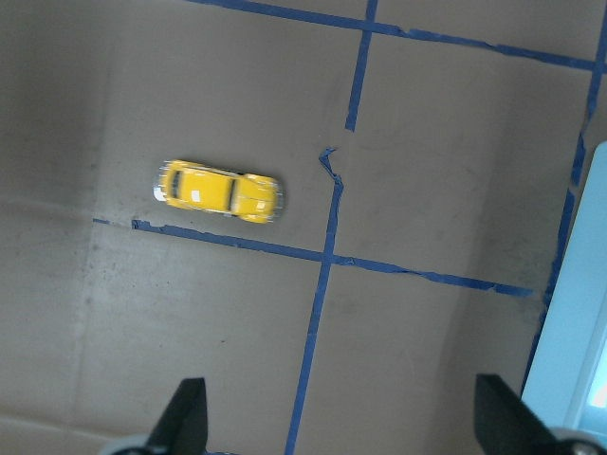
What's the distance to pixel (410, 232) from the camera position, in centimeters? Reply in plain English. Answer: About 46.2 cm.
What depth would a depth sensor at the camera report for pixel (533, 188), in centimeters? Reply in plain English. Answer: The depth is 45.4 cm.
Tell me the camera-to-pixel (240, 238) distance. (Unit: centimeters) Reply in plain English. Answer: Pixel (240, 238) sits about 46.8 cm away.
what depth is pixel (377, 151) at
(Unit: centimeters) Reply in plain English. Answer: That's 45.4 cm.
